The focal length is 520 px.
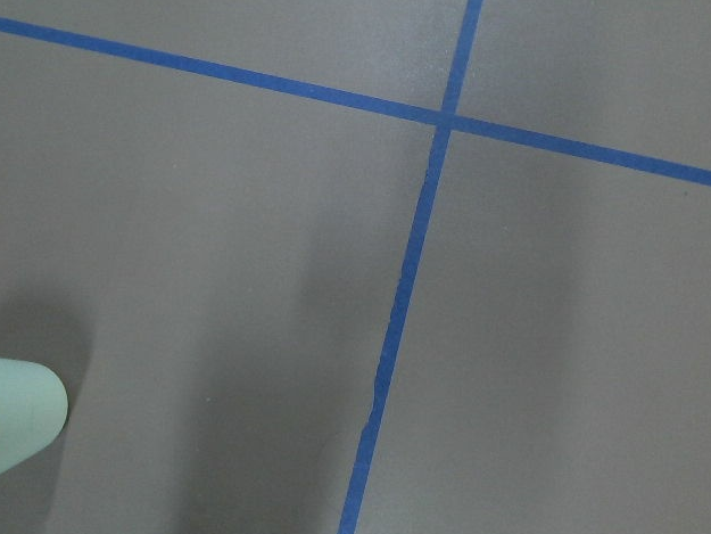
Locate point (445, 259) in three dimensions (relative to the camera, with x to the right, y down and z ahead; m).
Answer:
(0.059, -0.005, 0.343)

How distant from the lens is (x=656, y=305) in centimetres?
33.5

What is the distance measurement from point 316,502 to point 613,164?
291 mm

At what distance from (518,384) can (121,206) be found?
0.286 m

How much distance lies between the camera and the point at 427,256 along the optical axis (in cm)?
34.3

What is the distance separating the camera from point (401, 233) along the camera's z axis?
0.346 metres

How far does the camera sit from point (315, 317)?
341mm

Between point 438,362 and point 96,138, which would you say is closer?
point 438,362

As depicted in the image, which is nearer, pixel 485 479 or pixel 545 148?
pixel 485 479

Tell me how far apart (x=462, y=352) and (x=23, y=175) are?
320 mm

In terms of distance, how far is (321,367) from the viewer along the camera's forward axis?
0.337m

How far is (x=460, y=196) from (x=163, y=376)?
0.227m

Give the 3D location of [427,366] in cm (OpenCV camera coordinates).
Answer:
(4.6, 6.3, 33.5)

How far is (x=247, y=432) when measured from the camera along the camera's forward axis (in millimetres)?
334

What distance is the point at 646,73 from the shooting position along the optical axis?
0.353 metres

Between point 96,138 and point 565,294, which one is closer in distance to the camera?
point 565,294

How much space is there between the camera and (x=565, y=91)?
1.161 feet

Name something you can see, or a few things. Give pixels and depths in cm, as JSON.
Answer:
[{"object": "green cup", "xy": [18, 411], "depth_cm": 27.8}]
